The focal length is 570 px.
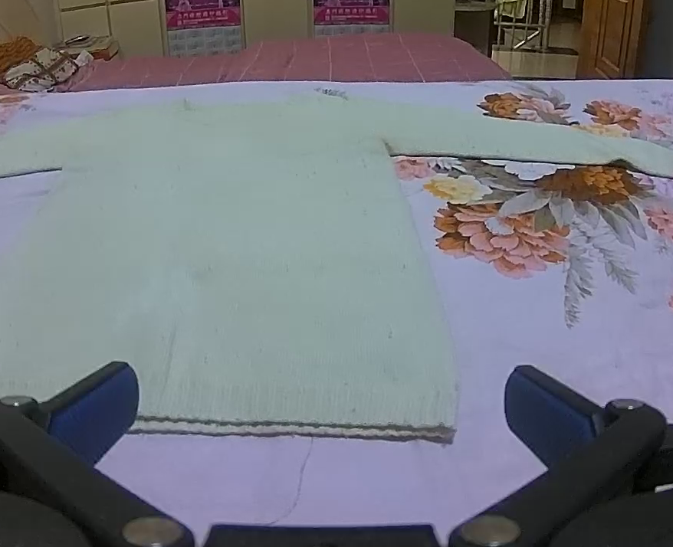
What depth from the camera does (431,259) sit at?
18.22 inches

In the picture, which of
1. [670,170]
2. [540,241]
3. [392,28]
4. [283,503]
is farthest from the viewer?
[392,28]

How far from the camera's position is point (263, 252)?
46.8 centimetres

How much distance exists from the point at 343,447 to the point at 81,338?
0.670 feet

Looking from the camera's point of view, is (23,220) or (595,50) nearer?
(23,220)

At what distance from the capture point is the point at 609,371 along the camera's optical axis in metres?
0.351

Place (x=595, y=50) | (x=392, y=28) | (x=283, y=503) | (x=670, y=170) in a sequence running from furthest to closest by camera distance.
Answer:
(x=595, y=50)
(x=392, y=28)
(x=670, y=170)
(x=283, y=503)

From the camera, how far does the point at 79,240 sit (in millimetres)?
478

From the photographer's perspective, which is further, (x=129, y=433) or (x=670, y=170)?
(x=670, y=170)

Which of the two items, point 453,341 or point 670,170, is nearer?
point 453,341

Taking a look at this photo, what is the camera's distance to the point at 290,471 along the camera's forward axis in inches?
11.63

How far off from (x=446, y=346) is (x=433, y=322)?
0.025 meters

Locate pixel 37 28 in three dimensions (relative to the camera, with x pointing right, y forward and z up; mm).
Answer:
(-1355, 2167, 1092)

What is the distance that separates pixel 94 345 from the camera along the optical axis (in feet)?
1.226

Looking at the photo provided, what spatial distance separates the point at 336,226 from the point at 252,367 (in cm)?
18.1

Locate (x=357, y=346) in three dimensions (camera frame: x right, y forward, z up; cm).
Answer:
(1.4, 37.0, -4.8)

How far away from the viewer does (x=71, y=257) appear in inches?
18.09

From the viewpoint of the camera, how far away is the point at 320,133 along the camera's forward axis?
0.662m

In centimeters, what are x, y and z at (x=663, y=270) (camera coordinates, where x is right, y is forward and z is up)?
(28.2, 43.7, -0.1)

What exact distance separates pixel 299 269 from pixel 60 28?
2.714 metres

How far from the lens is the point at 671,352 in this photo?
359mm

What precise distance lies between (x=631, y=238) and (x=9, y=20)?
2370 mm

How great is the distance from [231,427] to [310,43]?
210.3cm
